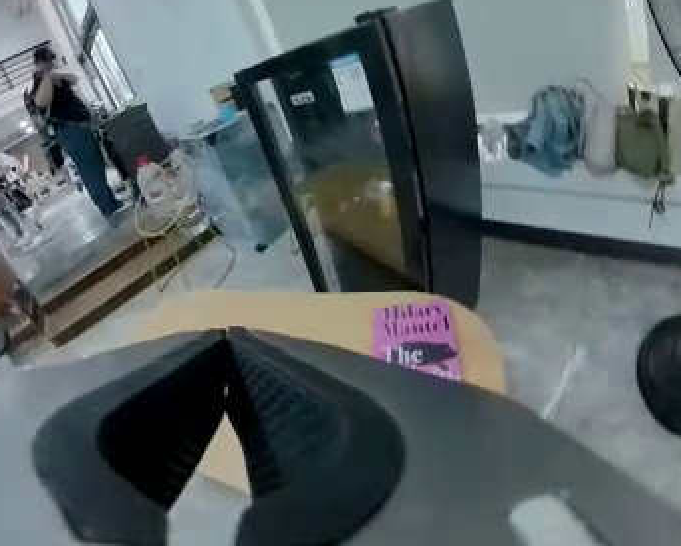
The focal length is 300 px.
the surface at (96, 346) observed depth	1.45 m
the surface at (342, 187) camera range	0.73 m
the surface at (90, 183) z distance from camera	2.06 m
the surface at (183, 46) depth value	1.62 m
distant one of the surface at (306, 245), the surface at (185, 118)	the surface at (185, 118)
the surface at (296, 108) distance to camera	0.60 m
